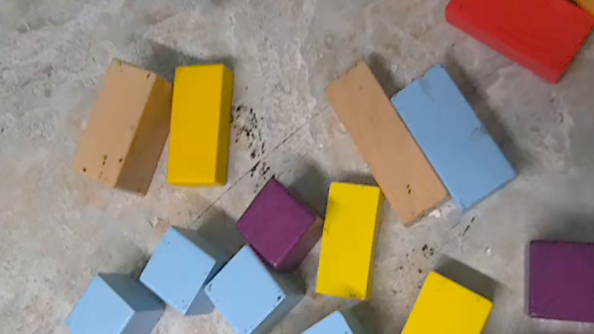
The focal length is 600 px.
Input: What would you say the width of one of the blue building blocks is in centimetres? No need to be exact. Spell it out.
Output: three centimetres
